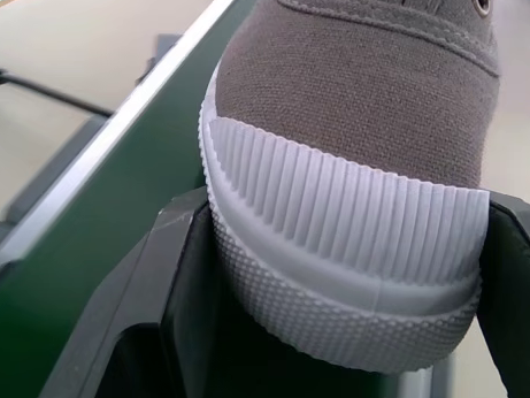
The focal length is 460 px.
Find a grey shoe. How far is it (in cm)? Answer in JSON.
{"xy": [352, 98], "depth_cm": 7.9}
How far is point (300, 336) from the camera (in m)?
0.076
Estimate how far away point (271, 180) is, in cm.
7.4
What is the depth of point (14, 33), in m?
0.227
